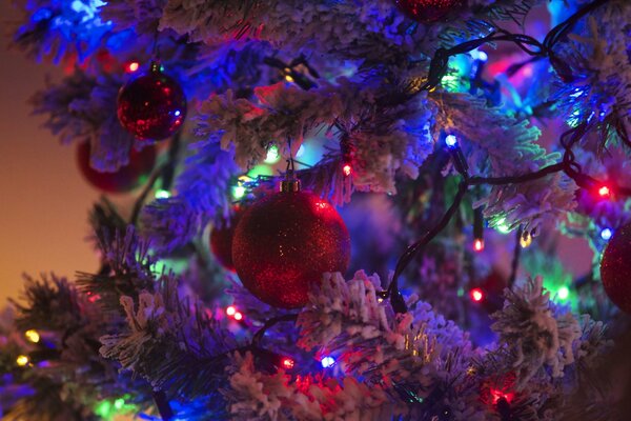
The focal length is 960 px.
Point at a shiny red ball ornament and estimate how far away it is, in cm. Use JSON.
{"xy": [288, 245], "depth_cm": 47.4}
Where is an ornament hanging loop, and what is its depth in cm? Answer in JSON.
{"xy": [290, 174], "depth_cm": 50.6}
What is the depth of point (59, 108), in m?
0.64
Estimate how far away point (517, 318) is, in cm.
43.4
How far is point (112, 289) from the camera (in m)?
0.56
